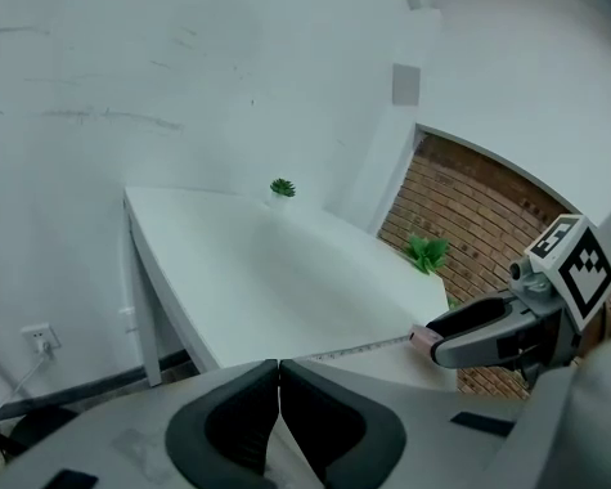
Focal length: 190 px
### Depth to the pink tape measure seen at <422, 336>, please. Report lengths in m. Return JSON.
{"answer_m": 0.176}

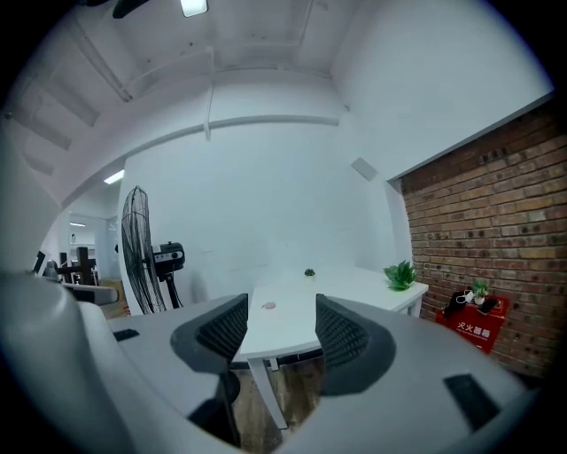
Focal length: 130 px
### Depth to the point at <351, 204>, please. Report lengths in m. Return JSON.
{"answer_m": 1.013}

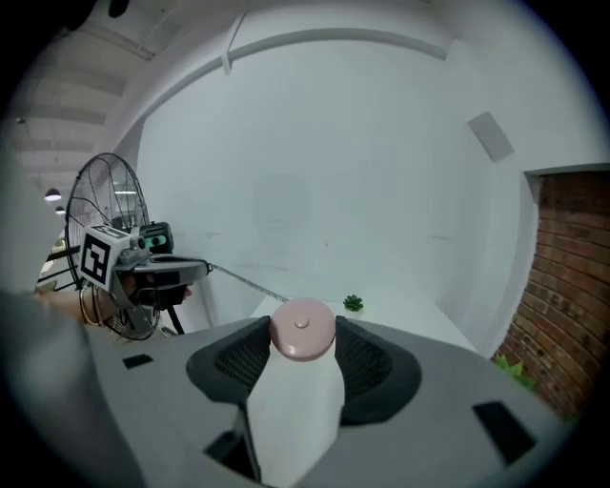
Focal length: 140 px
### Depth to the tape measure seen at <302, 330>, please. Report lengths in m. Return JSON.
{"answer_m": 0.106}

